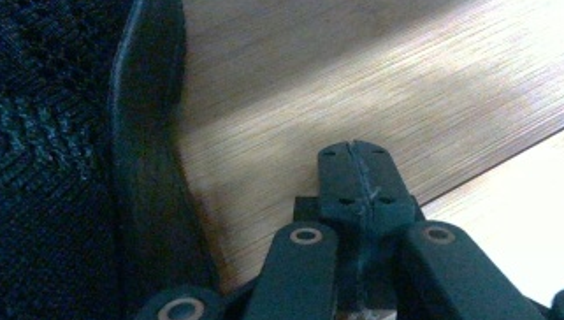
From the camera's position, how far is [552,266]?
0.10m

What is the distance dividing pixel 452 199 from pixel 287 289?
70mm

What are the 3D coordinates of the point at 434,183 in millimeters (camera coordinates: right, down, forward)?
(46, 7, 110)

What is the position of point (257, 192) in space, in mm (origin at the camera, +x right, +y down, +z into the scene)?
(-7, 10, 118)

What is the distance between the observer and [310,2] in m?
0.15

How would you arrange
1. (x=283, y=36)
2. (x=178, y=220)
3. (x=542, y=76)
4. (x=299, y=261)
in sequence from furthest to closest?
(x=283, y=36) > (x=542, y=76) > (x=178, y=220) > (x=299, y=261)

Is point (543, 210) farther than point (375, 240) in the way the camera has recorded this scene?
Yes

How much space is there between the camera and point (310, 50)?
14.0 cm

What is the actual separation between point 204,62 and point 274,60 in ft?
0.09

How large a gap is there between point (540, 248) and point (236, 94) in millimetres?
106

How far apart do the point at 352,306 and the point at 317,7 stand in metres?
0.11

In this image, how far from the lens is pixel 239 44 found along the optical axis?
146mm

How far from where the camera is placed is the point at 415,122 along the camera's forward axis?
0.394 feet

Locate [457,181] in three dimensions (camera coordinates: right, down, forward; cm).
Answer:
(5.2, 0.7, 10.9)

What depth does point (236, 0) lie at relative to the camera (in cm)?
15.7

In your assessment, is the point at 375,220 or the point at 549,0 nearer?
the point at 375,220

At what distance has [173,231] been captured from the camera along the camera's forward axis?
0.09 m

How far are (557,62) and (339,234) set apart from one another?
106mm

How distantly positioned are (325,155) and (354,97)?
4.2 cm

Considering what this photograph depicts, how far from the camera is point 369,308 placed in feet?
0.26

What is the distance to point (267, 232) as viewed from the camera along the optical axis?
11.2 cm

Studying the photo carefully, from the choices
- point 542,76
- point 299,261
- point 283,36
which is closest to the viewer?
point 299,261
